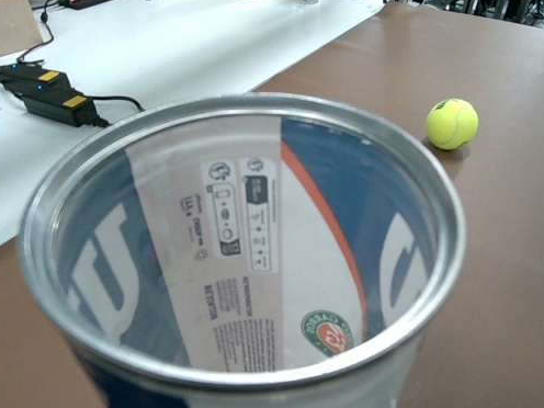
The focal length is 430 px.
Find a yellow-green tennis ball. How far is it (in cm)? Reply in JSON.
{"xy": [452, 120], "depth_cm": 54.5}
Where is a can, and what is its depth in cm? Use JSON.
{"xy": [241, 260], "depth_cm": 15.9}
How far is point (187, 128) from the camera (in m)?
0.131
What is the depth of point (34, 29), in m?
0.851
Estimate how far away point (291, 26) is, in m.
0.940
